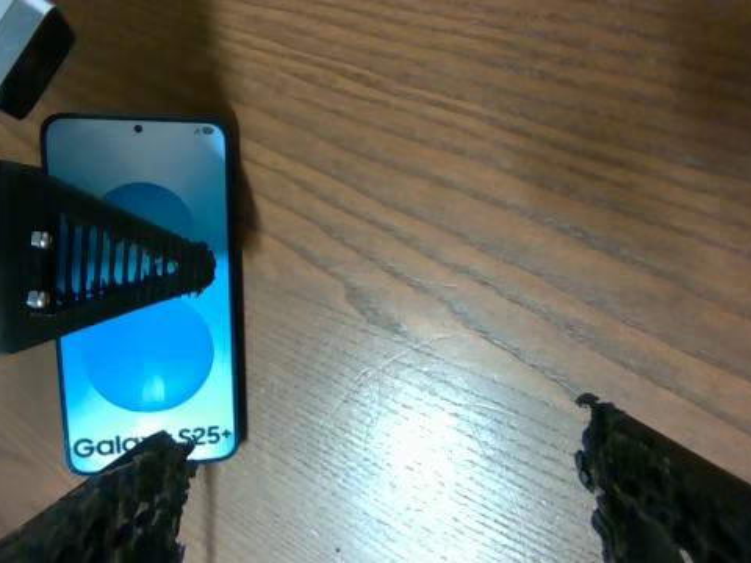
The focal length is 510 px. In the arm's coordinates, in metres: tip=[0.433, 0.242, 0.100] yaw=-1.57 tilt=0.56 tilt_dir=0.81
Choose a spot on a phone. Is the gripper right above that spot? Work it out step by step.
Phone: pixel (152, 366)
Going straight down, the gripper lands at: (482, 356)
Offset right in the image ≈ -0.142 m
Offset up in the image ≈ -0.013 m
Image right, in the arm's axes = (cos(yaw), sin(yaw)) = (cos(-1.57), sin(-1.57)) = (0.001, -1.000)
Image up, in the arm's axes = (-sin(yaw), cos(yaw)) = (1.000, 0.001)
Move = offset right · image right + offset up · image up = -0.142 · (0.001, -1.000) + (-0.013) · (1.000, 0.001) = (-0.013, 0.142) m
Goal = tip + move = (0.433, 0.242) + (-0.013, 0.142) = (0.420, 0.384) m
Distance to move = √((-0.013)² + 0.142²) = 0.143 m
Lined up (within 0.02 m)? 0.143 ≥ 0.02, so no
